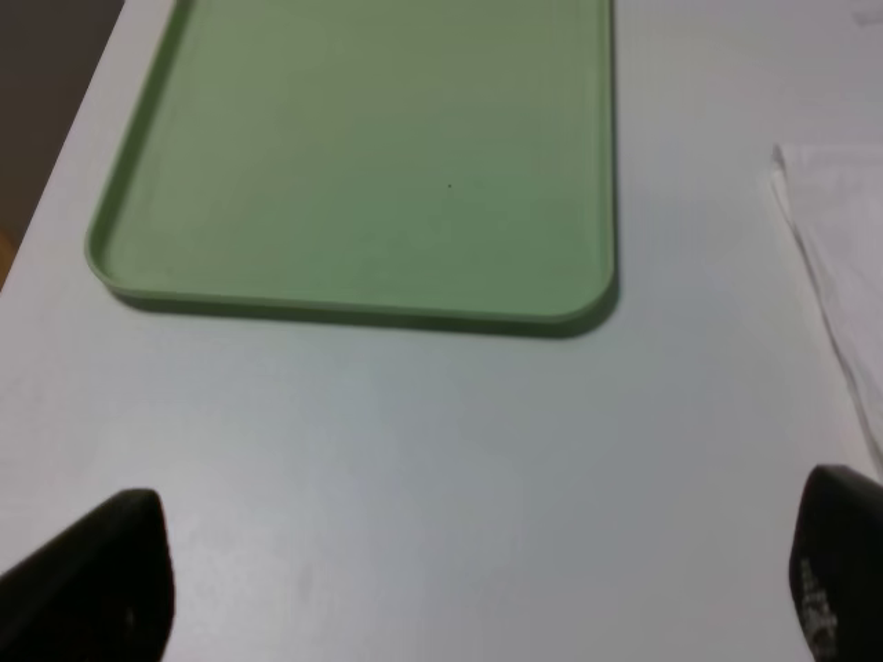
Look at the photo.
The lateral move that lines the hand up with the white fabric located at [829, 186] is 17.7 cm to the right.
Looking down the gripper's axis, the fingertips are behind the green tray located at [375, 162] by 30.5 cm.
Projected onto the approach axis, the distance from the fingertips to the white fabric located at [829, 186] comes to 29.0 cm.
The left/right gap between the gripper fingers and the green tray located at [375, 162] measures 3.7 cm to the left.
